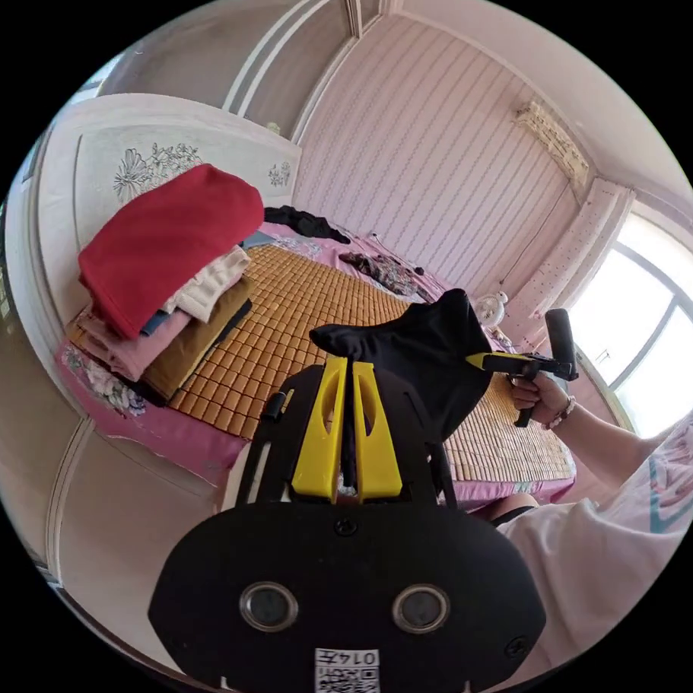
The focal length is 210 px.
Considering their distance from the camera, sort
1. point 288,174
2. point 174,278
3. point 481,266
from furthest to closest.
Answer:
point 481,266, point 288,174, point 174,278

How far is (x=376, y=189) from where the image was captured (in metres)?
1.555

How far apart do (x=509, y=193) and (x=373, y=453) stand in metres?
2.447

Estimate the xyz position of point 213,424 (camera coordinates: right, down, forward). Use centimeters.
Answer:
(-22.0, 12.4, 29.9)

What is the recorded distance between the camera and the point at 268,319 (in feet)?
1.726

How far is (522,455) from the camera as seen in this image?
0.594 m

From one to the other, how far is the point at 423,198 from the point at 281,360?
1907 millimetres

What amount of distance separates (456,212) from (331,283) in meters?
1.609

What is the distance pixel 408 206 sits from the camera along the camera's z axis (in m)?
1.623

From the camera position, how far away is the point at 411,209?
5.372 ft

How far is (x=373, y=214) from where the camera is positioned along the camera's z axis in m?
1.714

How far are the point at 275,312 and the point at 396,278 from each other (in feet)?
2.742

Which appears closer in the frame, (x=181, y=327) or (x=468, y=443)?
(x=181, y=327)

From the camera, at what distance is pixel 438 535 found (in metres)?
0.039

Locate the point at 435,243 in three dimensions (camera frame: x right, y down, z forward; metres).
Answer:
(0.838, -0.990, 1.816)

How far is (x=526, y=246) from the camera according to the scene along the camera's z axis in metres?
1.610

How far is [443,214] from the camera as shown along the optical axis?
1.620 metres

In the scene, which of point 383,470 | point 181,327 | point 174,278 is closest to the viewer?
point 383,470

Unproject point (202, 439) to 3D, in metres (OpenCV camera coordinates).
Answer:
(-0.235, 0.146, 0.283)

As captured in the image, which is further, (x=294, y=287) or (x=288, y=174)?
(x=288, y=174)

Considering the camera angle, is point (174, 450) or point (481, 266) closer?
point (174, 450)

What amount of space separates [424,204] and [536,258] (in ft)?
4.609

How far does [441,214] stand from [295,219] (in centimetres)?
129.8
